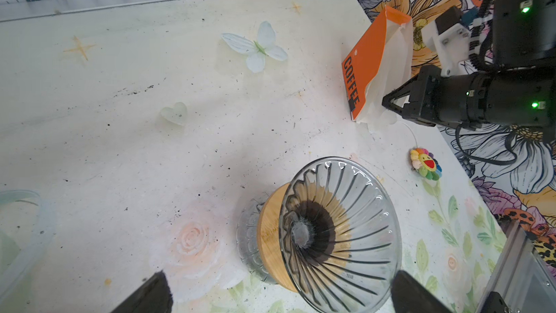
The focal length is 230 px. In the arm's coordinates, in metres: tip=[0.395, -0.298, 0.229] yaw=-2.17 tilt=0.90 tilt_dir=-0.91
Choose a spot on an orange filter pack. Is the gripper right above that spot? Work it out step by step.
Orange filter pack: pixel (363, 66)
Spot straight below the gripper: (215, 265)
Gap right in the picture ≈ 0.219 m
Gap up in the picture ≈ 0.302 m
Picture right, in the arm's axes = (cos(yaw), sin(yaw)) = (cos(-2.17), sin(-2.17)) = (-0.564, -0.826)
Picture up, in the arm's axes = (-sin(yaw), cos(yaw)) = (0.826, -0.564)
Move = gap right * picture right + gap up * picture up = 0.219 * (-0.564, -0.826) + 0.302 * (0.826, -0.564) = (0.126, -0.351) m
Goal = tip + move = (0.395, -0.298) + (0.126, -0.351) = (0.521, -0.649) m
Length of the move = sqrt(0.126^2 + (-0.351)^2) = 0.373 m
Lined up (within 0.02 m)? 0.373 >= 0.02, so no
